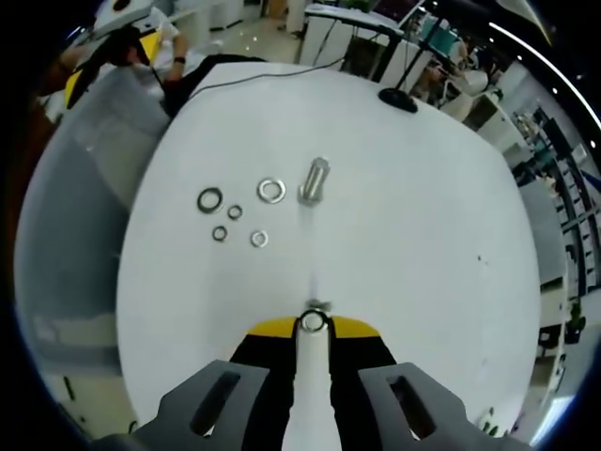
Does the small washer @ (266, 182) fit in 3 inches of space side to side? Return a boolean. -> true
